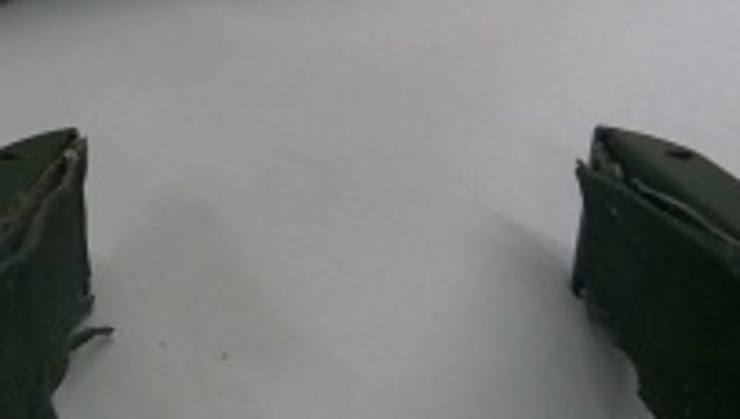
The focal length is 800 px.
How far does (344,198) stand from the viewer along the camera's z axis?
0.381 feet

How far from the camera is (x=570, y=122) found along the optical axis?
0.13m

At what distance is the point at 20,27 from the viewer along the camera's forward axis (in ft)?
0.42

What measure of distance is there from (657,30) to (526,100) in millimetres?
30

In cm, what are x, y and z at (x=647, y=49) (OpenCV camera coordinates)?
(4.6, -2.7, 13.9)

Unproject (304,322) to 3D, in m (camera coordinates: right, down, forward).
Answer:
(-0.009, 0.015, 0.105)

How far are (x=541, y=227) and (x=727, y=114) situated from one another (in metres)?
0.04

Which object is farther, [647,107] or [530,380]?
[647,107]

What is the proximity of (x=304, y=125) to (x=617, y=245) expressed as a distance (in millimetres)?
54

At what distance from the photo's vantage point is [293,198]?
0.12 metres

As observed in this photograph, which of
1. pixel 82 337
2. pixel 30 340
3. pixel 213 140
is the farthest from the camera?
pixel 213 140

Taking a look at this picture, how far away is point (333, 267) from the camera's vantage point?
0.361 ft

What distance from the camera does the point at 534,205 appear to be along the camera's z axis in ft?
0.39

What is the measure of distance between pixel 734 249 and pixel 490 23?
7.9 centimetres

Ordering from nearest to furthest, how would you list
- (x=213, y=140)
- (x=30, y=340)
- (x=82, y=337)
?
(x=30, y=340)
(x=82, y=337)
(x=213, y=140)

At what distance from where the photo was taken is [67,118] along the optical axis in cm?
12.0

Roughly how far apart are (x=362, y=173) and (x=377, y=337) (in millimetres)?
26

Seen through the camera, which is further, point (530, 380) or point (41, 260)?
point (530, 380)

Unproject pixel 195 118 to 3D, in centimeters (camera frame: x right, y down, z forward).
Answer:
(-2.8, -1.4, 12.2)

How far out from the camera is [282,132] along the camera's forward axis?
0.12 m

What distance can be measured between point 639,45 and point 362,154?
0.177 feet

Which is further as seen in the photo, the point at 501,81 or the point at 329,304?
the point at 501,81

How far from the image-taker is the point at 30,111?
0.393 ft
